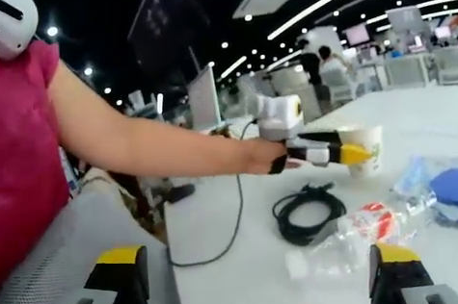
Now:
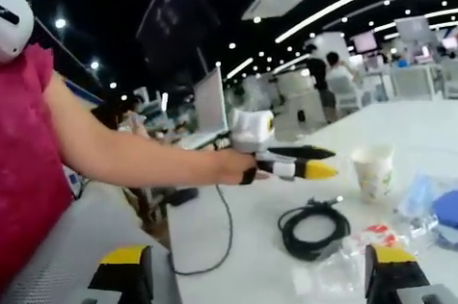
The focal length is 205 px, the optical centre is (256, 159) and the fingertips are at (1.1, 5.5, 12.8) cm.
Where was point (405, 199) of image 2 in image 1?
[401, 179]
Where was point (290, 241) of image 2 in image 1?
[285, 228]
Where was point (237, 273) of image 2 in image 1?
[234, 263]
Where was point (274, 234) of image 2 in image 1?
[269, 221]
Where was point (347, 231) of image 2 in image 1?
[342, 213]
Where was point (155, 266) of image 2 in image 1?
[151, 264]
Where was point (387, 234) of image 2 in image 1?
[382, 212]
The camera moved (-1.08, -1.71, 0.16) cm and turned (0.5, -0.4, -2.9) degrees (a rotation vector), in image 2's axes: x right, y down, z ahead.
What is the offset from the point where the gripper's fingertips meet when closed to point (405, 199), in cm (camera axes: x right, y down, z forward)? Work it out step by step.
Match in image 1: (401, 179)
Lens distortion: too large to triangulate
Depth by eye ≈ 23.4 cm
Right of the camera ≈ 21.5 cm
Down from the camera ≈ 5.8 cm
Offset = (right, down, depth) − fingertips = (21.5, 5.8, 23.4) − (1.1, 5.5, 12.8) = (20.4, 0.3, 10.6) cm
Between the fingers? no
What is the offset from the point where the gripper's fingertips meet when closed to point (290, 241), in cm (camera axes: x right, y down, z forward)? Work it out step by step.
Match in image 1: (285, 228)
Lens distortion: too large to triangulate
Depth by eye ≈ 27.9 cm
Right of the camera ≈ 5.0 cm
Down from the camera ≈ 12.0 cm
Offset = (right, down, depth) − fingertips = (5.0, 12.0, 27.9) − (1.1, 5.5, 12.8) = (3.9, 6.5, 15.1) cm
Between the fingers? no
